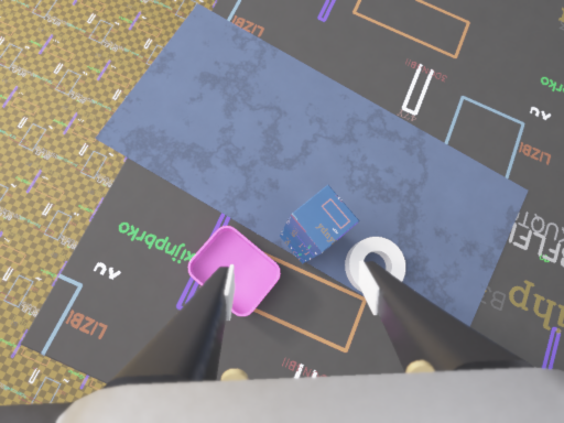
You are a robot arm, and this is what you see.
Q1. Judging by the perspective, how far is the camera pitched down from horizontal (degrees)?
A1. 77

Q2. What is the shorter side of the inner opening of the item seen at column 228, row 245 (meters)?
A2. 0.062

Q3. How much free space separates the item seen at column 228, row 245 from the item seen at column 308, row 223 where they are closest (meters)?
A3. 0.024

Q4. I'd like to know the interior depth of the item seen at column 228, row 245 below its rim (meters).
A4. 0.021

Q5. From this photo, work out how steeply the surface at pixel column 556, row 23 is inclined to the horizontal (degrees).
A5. 0

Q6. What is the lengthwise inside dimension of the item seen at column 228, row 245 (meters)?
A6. 0.078

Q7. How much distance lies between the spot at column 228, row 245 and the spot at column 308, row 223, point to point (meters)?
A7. 0.139

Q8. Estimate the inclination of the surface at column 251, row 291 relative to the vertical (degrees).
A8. 90

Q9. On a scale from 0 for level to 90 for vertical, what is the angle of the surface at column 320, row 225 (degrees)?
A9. 0

